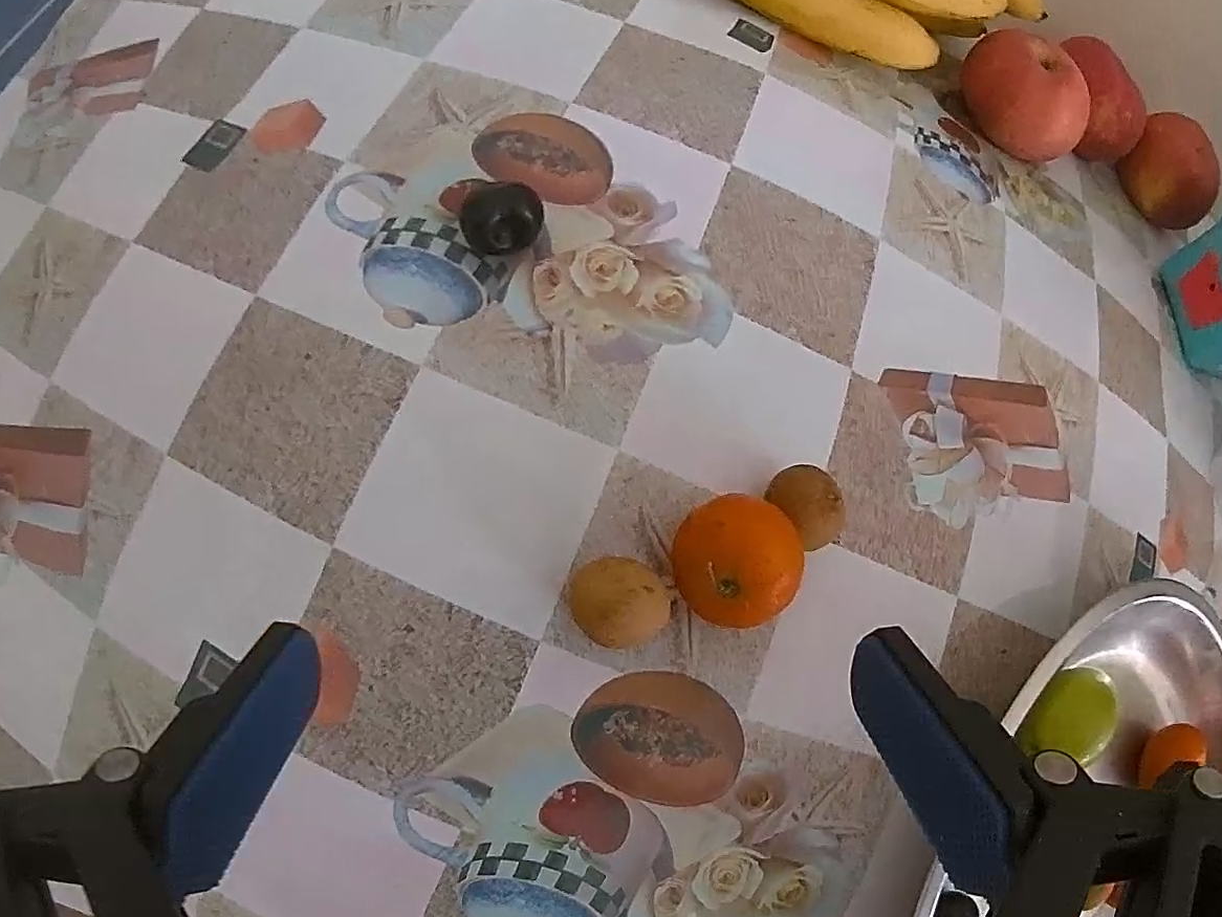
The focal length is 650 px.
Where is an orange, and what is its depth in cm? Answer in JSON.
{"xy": [735, 554], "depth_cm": 16.1}
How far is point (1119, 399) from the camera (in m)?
0.23
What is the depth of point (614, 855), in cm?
16.3
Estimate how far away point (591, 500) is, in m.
0.19
